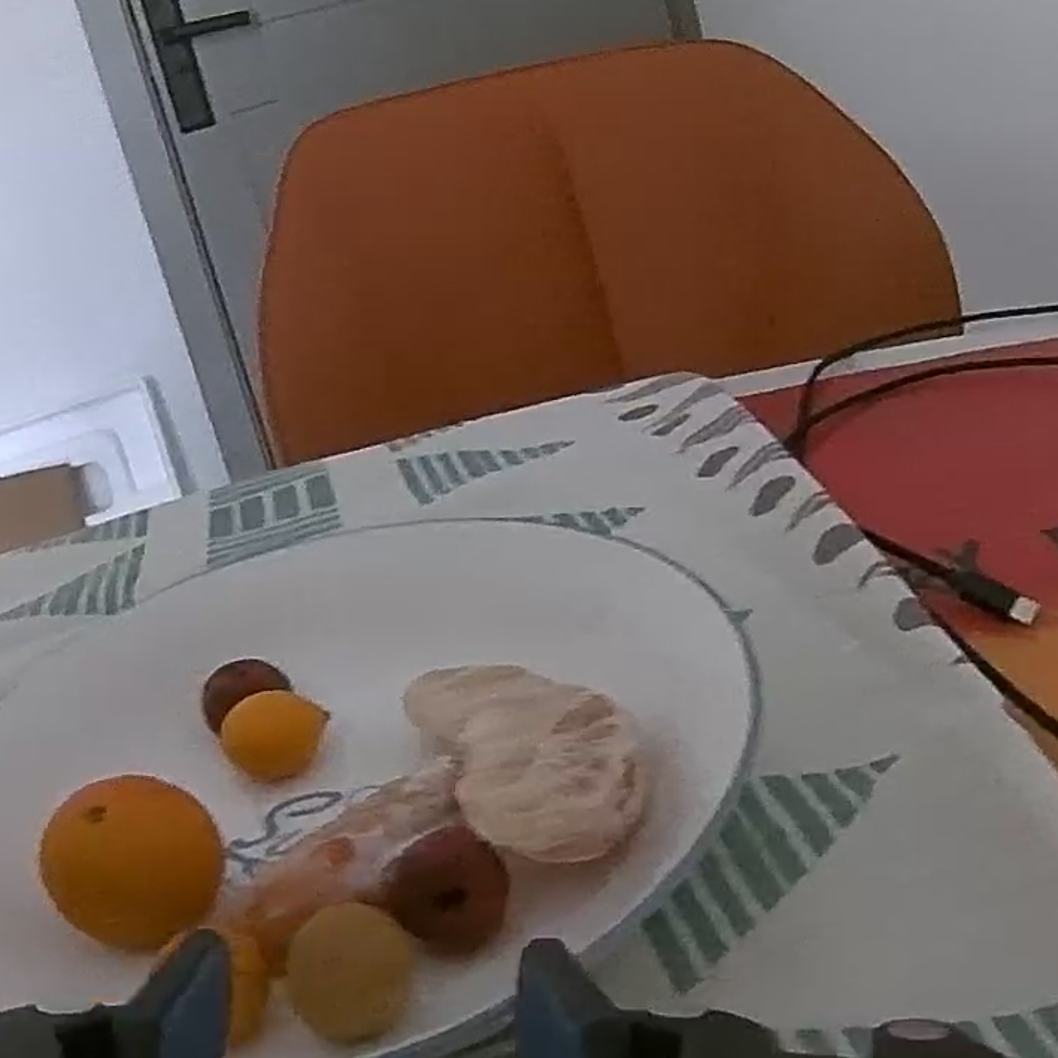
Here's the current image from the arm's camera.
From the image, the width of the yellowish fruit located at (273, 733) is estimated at 2.6cm.
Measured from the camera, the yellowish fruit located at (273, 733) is 29.3cm away.
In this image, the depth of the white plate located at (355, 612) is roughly 32.6cm.
